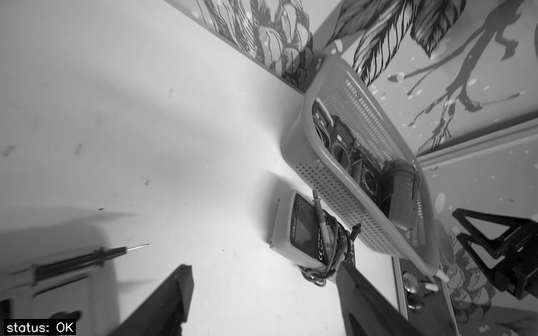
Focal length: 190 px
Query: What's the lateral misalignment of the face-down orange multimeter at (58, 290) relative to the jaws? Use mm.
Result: left by 130
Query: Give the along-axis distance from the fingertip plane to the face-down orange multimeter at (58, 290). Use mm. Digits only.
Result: 10
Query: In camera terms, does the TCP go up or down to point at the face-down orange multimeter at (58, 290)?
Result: down
